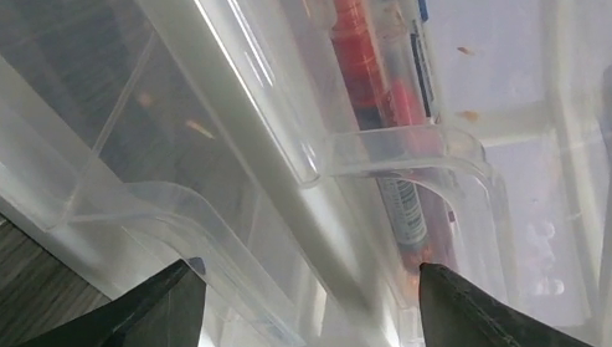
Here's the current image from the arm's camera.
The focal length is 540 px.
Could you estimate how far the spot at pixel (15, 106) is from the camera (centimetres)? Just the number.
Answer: 13.2
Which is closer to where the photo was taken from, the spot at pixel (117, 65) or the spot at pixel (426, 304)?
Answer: spot at pixel (426, 304)
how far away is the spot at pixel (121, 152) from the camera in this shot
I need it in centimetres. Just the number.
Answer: 16.4
